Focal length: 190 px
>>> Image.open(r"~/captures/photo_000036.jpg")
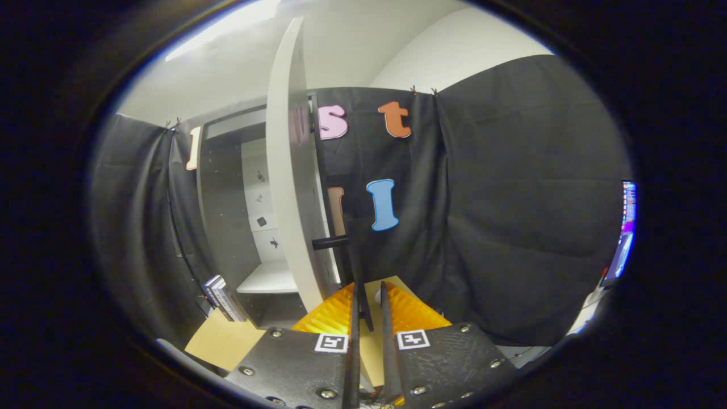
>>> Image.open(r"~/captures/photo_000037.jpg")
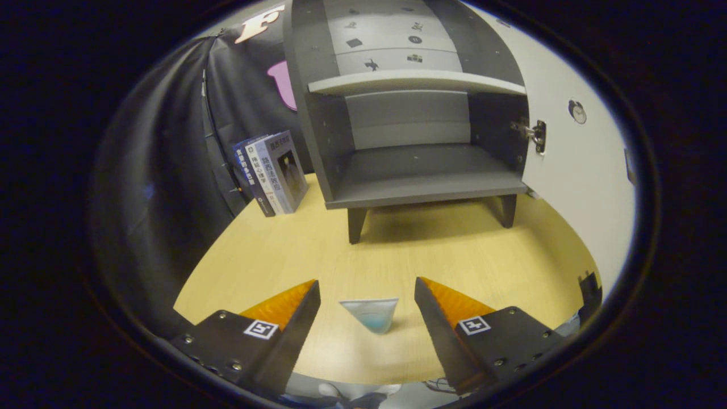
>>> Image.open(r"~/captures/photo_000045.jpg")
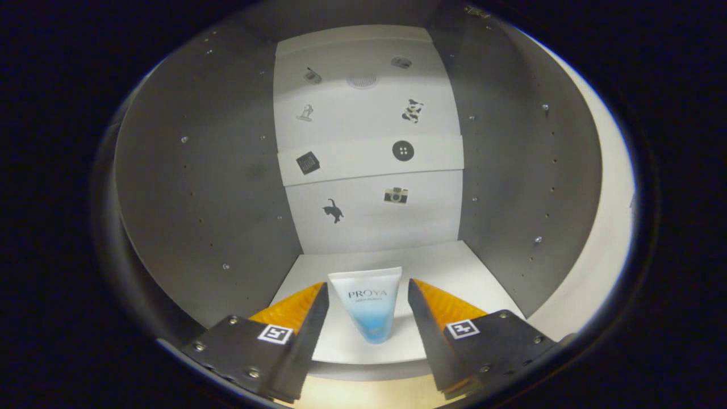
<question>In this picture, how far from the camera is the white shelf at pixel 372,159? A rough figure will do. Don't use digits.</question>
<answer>Fourteen inches</answer>
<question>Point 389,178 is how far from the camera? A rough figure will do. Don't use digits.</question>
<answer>Fourteen inches</answer>
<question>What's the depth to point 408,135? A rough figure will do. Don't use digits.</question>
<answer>Thirteen inches</answer>
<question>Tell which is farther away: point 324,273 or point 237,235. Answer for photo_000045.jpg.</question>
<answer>Point 324,273</answer>
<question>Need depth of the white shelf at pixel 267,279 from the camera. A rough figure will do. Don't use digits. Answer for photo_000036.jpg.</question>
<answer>Twenty-two inches</answer>
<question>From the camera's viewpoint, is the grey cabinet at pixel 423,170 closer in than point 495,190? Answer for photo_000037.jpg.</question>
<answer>No</answer>
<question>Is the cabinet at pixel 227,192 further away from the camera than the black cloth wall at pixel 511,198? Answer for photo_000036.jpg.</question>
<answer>No</answer>
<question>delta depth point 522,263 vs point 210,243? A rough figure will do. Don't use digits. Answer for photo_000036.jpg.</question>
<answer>Eight inches</answer>
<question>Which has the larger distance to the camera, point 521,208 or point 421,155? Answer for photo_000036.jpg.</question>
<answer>Point 421,155</answer>
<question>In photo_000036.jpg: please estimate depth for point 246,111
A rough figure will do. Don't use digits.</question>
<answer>Fourteen inches</answer>
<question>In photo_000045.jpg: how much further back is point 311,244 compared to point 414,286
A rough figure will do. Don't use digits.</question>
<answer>Ten inches</answer>
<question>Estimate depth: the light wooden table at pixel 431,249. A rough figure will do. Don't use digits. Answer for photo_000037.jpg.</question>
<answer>Thirteen inches</answer>
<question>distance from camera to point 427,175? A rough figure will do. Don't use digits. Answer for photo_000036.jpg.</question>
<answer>Forty inches</answer>
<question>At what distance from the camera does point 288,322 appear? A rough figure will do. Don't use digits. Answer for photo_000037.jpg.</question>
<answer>Three inches</answer>
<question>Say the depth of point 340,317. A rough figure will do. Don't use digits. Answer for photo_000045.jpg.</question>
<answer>Eight inches</answer>
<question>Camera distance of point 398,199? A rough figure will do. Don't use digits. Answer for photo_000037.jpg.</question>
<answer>Eleven inches</answer>
